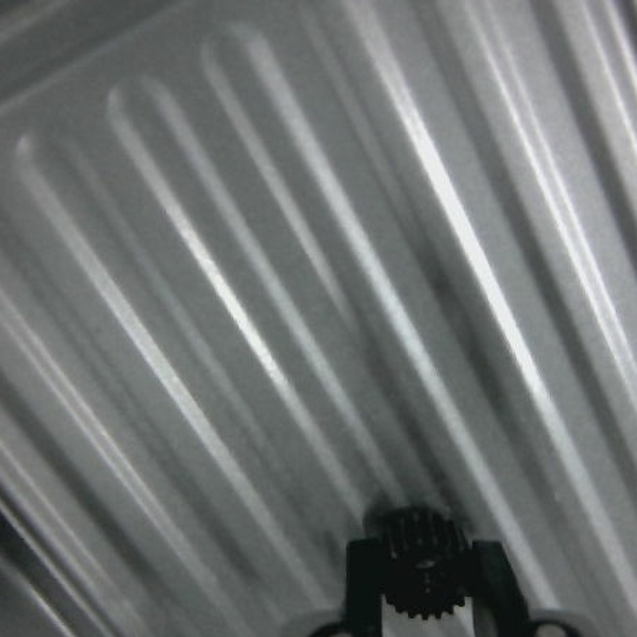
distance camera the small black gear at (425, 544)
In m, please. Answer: roughly 0.148 m
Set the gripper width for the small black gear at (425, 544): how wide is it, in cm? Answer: roughly 1.7 cm
